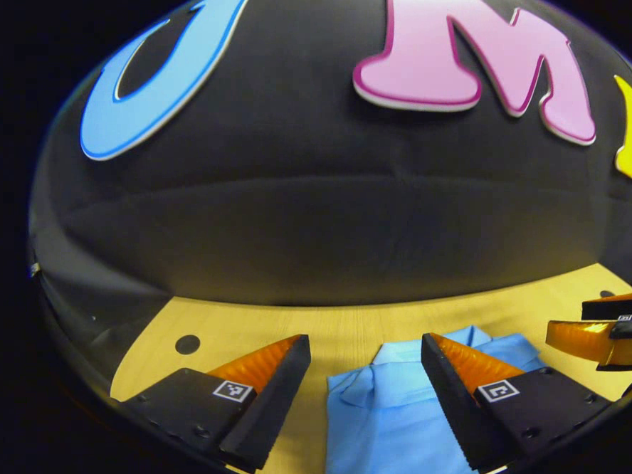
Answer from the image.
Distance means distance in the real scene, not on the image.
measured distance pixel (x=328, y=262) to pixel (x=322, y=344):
13.7 cm
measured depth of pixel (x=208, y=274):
32.6 cm
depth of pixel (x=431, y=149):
17.4 cm
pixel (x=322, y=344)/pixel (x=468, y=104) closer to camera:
pixel (x=468, y=104)
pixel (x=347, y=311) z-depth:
34.8 cm
